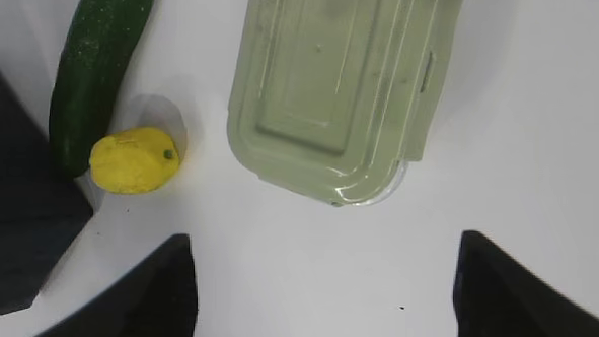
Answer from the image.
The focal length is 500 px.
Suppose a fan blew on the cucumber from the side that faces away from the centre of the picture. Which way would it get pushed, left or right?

right

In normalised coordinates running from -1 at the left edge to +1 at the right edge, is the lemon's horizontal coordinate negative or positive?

negative

